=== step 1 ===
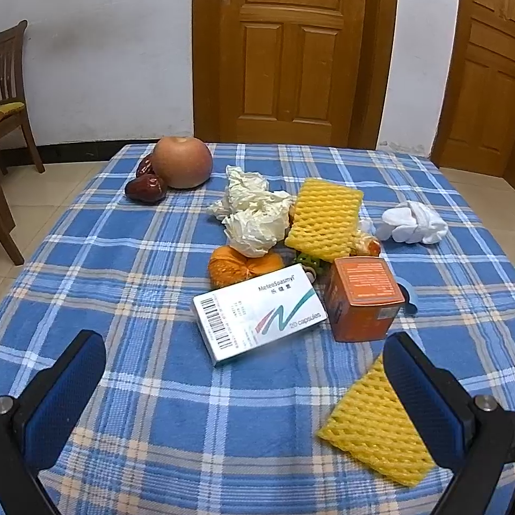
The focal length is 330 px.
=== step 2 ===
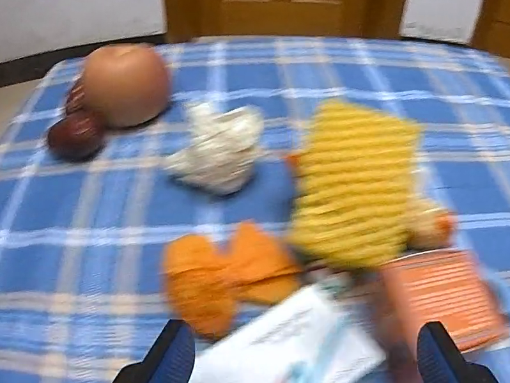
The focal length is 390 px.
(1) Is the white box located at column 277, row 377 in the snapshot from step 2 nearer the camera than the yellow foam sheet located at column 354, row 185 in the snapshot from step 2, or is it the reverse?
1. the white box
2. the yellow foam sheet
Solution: 1
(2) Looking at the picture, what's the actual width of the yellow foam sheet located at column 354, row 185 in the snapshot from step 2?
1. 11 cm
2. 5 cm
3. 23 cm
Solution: 2
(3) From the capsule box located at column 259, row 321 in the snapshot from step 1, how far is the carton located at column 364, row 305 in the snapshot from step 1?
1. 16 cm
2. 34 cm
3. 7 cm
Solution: 3
